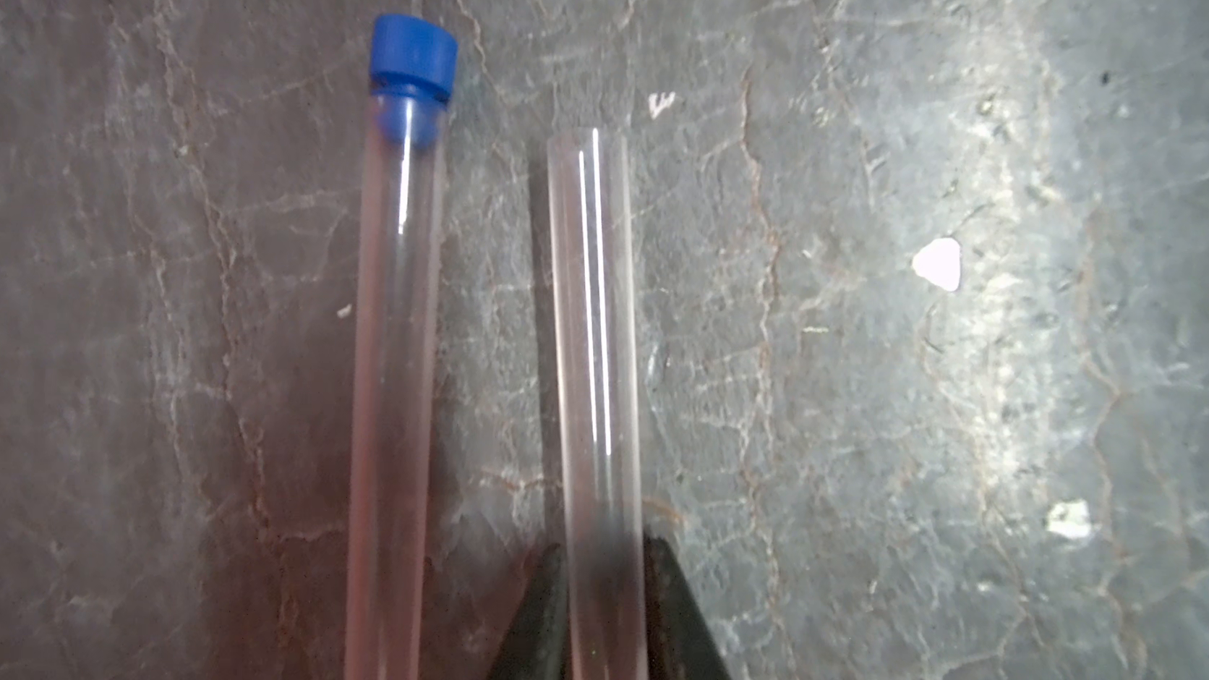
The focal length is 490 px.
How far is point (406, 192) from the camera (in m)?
0.10
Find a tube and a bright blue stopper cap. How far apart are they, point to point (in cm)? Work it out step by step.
Tube: at (591, 210), depth: about 9.8 cm
Bright blue stopper cap: at (412, 48), depth: about 9.1 cm
Gap in the image plane: about 4.3 cm
Depth gap = 9.8 - 9.1 = 0.7 cm
Straight-line distance = sqrt(gap in the image plane^2 + depth gap^2) = sqrt(4.3^2 + 0.7^2) = 4.4 cm
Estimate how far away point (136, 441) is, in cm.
11.7
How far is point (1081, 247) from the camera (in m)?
0.09
